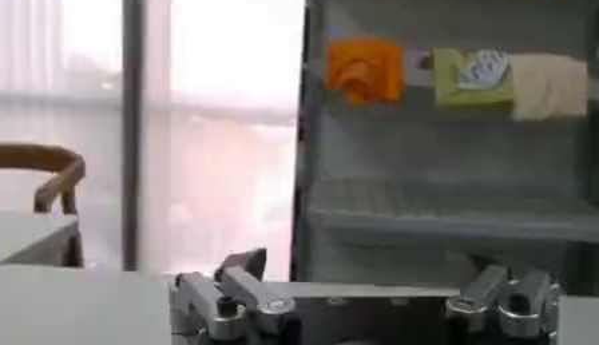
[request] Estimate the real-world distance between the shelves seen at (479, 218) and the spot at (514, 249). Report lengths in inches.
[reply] Around 17.6 in
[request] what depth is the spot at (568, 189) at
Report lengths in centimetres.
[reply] Around 141.1 cm
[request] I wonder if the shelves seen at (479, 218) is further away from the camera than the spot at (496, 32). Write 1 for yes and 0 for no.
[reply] 0
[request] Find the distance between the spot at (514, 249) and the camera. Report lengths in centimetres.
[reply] Around 143.9 cm
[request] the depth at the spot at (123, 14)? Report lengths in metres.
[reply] Around 1.680 m
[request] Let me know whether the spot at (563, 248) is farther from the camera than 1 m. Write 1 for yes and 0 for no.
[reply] 1
